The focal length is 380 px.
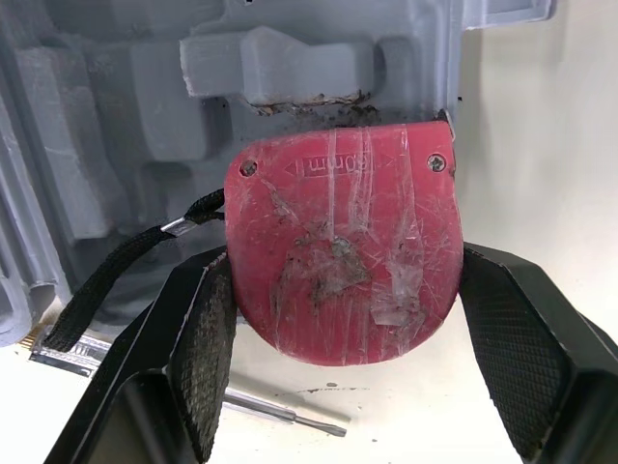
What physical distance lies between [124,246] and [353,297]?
6.7 cm

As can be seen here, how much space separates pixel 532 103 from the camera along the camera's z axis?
11.1 cm

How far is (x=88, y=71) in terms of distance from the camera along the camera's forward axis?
9.7cm

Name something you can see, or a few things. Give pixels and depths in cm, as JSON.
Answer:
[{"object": "red tape measure", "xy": [344, 257], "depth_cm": 8.7}]

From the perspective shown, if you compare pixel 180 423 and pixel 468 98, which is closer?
pixel 180 423

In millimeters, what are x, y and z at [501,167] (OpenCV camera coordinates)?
(61, -20, 117)

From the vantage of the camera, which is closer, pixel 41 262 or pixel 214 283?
pixel 214 283

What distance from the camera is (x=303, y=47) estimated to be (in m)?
0.093

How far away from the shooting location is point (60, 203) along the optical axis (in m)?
0.103

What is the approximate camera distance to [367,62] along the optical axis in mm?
96

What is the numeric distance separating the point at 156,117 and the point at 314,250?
5.9cm

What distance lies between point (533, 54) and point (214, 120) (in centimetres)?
9.3

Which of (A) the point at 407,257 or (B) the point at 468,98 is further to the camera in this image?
(B) the point at 468,98

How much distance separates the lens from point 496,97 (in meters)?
0.109

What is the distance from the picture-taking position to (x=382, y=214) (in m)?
0.087

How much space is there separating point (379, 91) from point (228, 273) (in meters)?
0.064

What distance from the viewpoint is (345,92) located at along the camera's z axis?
0.321 feet

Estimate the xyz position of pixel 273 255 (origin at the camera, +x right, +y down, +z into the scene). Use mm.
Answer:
(-8, 6, 88)
